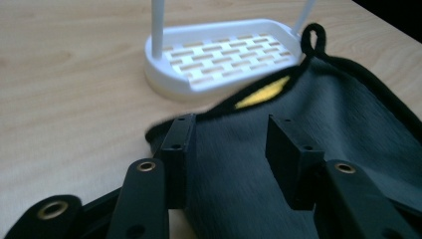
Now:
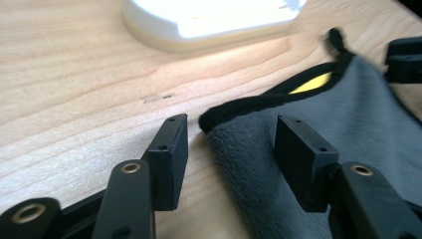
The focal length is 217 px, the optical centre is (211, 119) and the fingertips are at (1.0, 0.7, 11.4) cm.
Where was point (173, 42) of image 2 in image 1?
[186, 95]
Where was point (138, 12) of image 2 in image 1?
[157, 73]
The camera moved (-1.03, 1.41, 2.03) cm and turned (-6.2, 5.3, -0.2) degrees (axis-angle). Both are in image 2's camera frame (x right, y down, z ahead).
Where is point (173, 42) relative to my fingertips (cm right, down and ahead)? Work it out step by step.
In image 1: (186, 95)
Lens distortion: small
With the camera's turn undone = (186, 95) rotated by (6.2, -5.3, 0.2) degrees = (165, 70)
Disparity in y = 70 - 42 = 28 px
Pixels from centre = 70 - 119 = -49 px
Depth = (focal length * move down - pixels from centre * move ahead) / disparity = (217 * 1.41 - (-49) * 2.03) / 28 = (305.97 - (-99.47)) / 28 = 405.44 / 28 = 14.5 cm
Right of the camera = (x - centre x) * depth / focal length = (173 - 211) * 14.5 / 217 = -2.5 cm
Down from the camera = (y - centre y) * depth / focal length = (42 - 119) * 14.5 / 217 = -5.1 cm
Offset = (right, down, depth) - fingertips = (-2.5, -5.1, 14.5) - (1.0, 0.7, 11.4) = (-3.5, -5.8, 3.1) cm
Between the fingers? no
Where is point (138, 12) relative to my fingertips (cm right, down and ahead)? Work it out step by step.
In image 1: (157, 73)
Lens distortion: small
With the camera's turn undone = (157, 73) rotated by (6.2, -5.3, 0.2) degrees = (133, 46)
Disparity in y = 46 - 12 = 34 px
Pixels from centre = 46 - 119 = -73 px
Depth = (focal length * move down - pixels from centre * move ahead) / disparity = (217 * 1.41 - (-73) * 2.03) / 34 = (305.97 - (-148.19)) / 34 = 454.16 / 34 = 13.4 cm
Right of the camera = (x - centre x) * depth / focal length = (138 - 211) * 13.4 / 217 = -4.5 cm
Down from the camera = (y - centre y) * depth / focal length = (12 - 119) * 13.4 / 217 = -6.6 cm
Offset = (right, down, depth) - fingertips = (-4.5, -6.6, 13.4) - (1.0, 0.7, 11.4) = (-5.5, -7.3, 2.0) cm
Between the fingers? no
